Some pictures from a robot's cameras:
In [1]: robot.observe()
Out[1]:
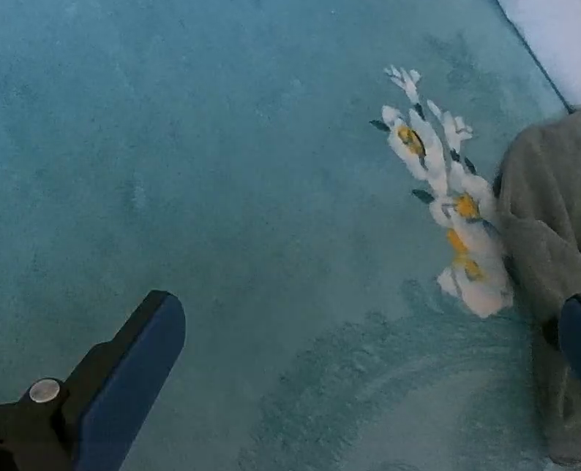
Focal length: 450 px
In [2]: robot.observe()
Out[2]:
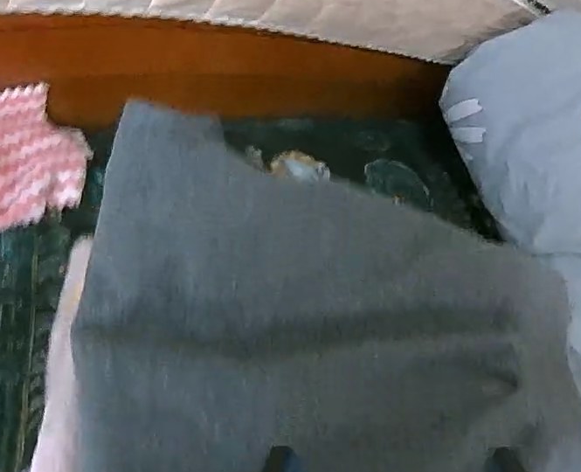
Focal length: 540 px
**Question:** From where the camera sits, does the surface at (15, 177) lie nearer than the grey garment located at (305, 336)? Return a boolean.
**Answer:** false

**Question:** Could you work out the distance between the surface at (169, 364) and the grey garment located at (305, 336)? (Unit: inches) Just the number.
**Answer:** 2.1

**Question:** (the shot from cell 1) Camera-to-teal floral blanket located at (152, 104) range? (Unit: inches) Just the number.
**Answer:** 8.0

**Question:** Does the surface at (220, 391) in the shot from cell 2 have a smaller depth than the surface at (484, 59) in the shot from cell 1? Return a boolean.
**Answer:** true

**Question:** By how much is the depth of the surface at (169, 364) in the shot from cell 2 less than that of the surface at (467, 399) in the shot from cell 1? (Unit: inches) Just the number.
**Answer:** 3.5

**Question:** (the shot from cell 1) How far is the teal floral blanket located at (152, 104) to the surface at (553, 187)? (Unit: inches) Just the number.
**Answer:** 12.8

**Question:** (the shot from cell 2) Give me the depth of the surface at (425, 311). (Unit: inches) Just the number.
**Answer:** 8.9

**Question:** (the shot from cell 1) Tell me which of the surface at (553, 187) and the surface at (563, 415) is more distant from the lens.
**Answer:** surface at (553, 187)

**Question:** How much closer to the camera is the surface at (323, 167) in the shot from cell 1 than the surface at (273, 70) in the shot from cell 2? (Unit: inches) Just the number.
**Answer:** 14.9

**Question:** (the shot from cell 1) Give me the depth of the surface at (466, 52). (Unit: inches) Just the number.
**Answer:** 14.0

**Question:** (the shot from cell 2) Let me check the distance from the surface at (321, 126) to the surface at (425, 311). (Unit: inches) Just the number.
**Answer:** 22.2

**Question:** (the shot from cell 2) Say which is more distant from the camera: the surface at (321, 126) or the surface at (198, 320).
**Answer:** surface at (321, 126)

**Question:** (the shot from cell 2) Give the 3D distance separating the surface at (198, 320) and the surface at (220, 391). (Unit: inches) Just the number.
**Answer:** 1.1

